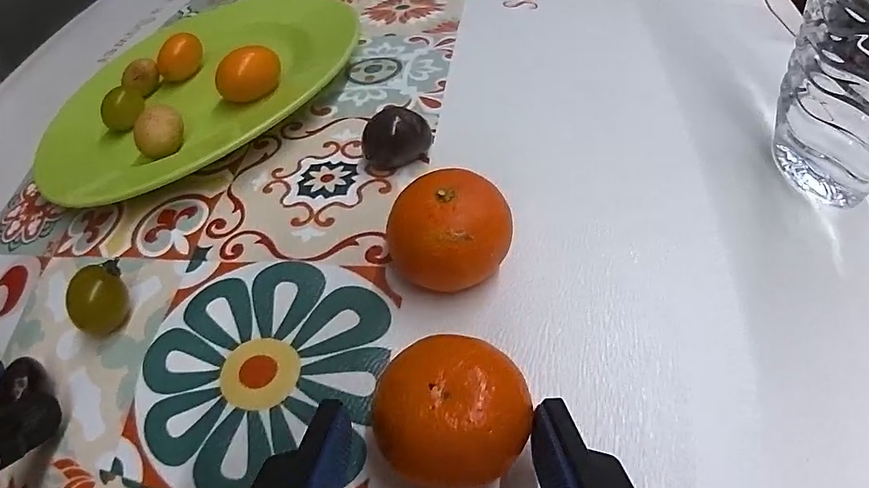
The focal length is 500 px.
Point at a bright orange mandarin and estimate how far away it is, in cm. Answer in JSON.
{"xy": [454, 406], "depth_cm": 10.7}
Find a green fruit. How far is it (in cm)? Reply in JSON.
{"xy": [99, 308], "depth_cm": 15.2}
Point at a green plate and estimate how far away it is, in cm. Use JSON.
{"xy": [86, 163], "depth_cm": 22.5}
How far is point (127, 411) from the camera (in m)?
0.145
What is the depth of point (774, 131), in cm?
20.9
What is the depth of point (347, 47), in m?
0.233
